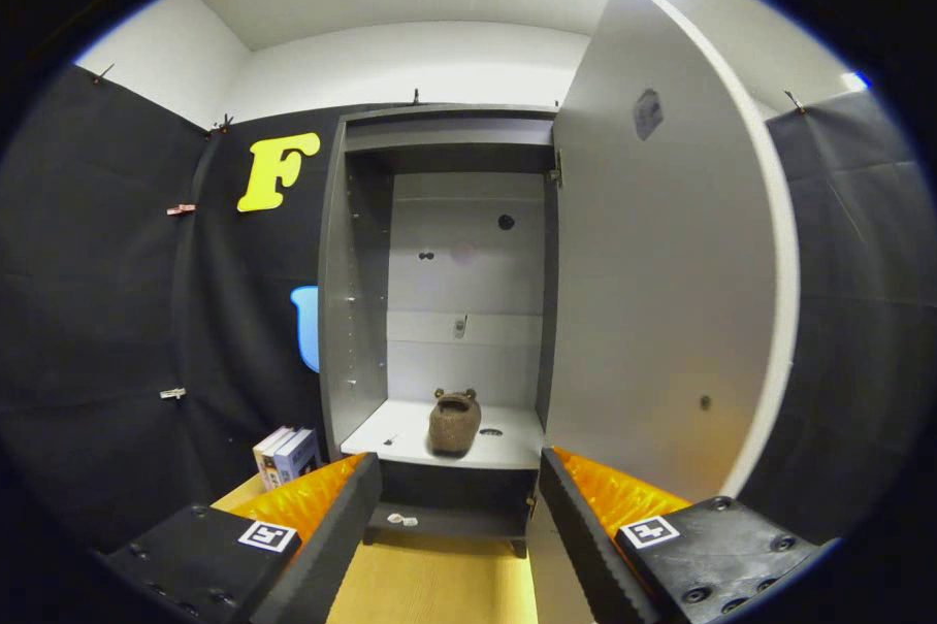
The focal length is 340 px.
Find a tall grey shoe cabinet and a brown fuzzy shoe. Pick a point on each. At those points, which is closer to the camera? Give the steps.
Tall grey shoe cabinet: at (357, 268), depth ~ 57.8 cm
Brown fuzzy shoe: at (453, 423), depth ~ 50.1 cm
Comparison: 50.1 < 57.8
Closer to the camera: brown fuzzy shoe
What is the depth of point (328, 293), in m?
0.471
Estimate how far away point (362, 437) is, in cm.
54.4
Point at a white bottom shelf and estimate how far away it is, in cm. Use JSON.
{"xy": [404, 438], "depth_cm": 54.9}
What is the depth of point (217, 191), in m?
0.839
